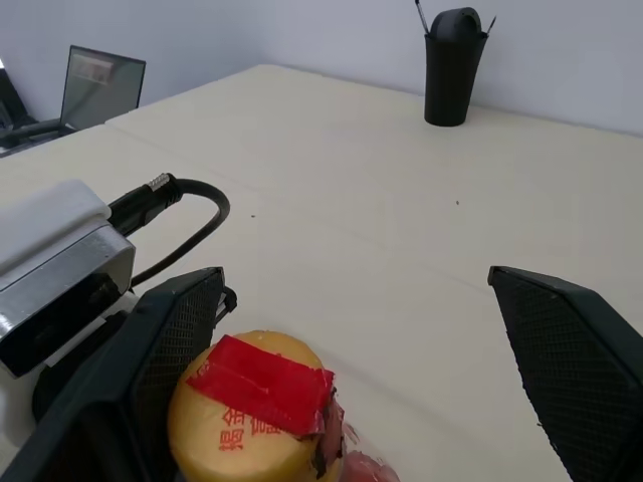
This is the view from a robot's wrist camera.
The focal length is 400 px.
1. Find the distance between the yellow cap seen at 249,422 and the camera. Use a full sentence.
The estimated depth of the yellow cap seen at 249,422 from the camera is 69 millimeters.
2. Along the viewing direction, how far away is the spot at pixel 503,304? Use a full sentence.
From where the picture was taken, the spot at pixel 503,304 is about 98 millimeters away.
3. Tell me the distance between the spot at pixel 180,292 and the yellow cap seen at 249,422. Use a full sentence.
Measured point to point, the spot at pixel 180,292 and the yellow cap seen at 249,422 are 29 millimeters apart.
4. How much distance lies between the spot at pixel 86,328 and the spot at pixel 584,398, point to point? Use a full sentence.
The distance from the spot at pixel 86,328 to the spot at pixel 584,398 is 144 millimeters.
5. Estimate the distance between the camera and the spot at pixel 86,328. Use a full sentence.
The camera is separated from the spot at pixel 86,328 by 137 millimeters.
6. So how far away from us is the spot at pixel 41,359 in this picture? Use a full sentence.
The spot at pixel 41,359 appears at a camera distance of 119 millimeters.
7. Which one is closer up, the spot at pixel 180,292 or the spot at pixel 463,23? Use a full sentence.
In the comparison between the spot at pixel 180,292 and the spot at pixel 463,23, the closer to the camera is the spot at pixel 180,292.
